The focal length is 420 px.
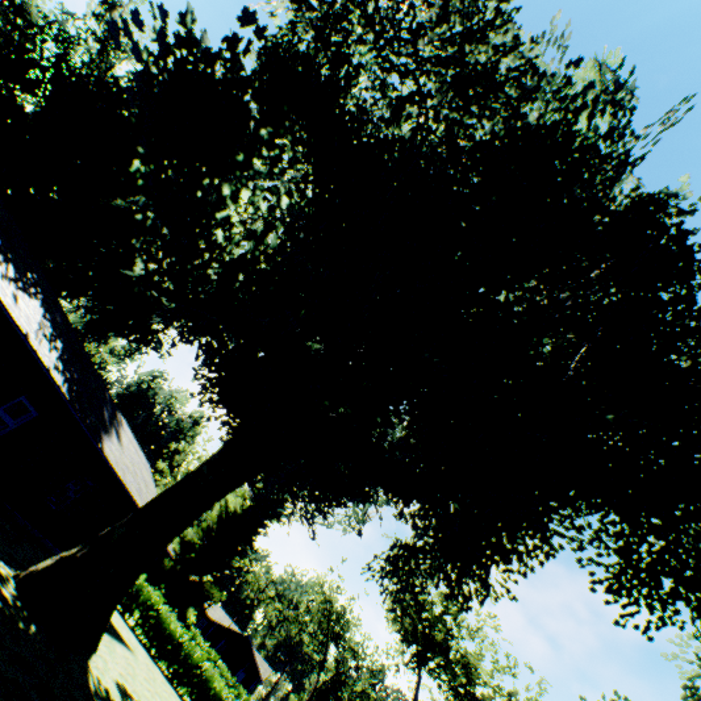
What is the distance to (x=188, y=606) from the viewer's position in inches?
1609

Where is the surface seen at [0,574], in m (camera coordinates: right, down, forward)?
(-8.64, 5.55, 10.22)

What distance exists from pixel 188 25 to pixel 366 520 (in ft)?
85.9

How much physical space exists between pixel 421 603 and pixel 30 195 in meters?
45.8

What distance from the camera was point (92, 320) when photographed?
33.8 meters

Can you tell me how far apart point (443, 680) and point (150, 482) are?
33.7 m

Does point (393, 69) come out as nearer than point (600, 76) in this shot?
Yes

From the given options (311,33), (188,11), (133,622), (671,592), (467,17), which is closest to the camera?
(188,11)

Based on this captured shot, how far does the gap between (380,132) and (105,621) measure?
2011cm

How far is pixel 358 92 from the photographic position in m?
14.8

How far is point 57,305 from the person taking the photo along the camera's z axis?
57.9 ft

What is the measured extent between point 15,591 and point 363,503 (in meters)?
18.8

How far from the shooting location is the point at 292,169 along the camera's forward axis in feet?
42.5

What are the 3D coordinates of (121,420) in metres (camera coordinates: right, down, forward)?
(-12.60, 3.89, 23.05)

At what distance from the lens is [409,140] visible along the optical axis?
16.0 m

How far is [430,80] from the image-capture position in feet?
55.3

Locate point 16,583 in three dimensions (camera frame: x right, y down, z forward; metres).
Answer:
(-8.63, 6.03, 10.67)

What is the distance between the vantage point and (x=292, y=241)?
55.4 ft

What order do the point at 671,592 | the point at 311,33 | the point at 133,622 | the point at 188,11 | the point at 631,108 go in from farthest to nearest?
the point at 133,622 → the point at 311,33 → the point at 631,108 → the point at 671,592 → the point at 188,11

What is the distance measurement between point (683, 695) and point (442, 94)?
29207mm

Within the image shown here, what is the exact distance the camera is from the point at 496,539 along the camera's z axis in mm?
18712

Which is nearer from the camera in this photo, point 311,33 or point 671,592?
point 671,592

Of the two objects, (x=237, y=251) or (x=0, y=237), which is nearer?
(x=0, y=237)
